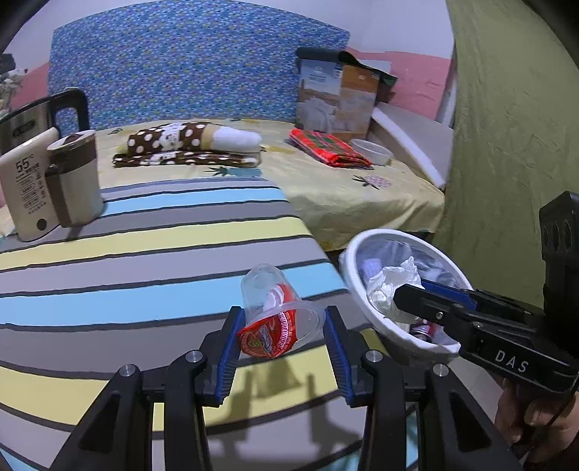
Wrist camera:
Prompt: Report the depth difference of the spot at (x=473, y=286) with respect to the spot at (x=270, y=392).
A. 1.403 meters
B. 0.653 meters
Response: B

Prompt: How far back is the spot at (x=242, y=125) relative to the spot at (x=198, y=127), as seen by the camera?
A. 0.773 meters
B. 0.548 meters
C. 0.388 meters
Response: B

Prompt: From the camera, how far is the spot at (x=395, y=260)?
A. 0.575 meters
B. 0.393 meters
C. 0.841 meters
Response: B

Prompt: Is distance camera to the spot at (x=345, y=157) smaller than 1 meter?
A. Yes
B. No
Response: A

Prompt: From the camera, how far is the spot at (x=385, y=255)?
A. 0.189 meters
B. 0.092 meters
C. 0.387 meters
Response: C

